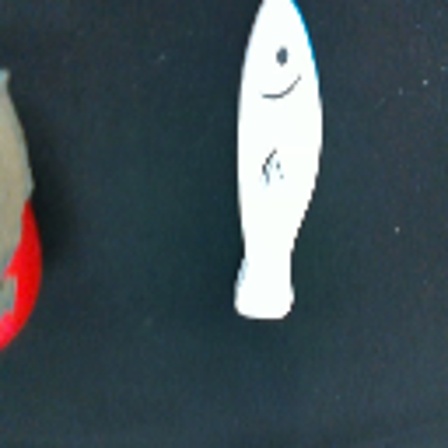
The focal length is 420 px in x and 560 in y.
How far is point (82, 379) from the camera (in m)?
0.225
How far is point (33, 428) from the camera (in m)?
0.237
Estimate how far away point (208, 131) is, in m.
0.175
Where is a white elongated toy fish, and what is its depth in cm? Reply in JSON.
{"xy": [281, 113], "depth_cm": 15.9}
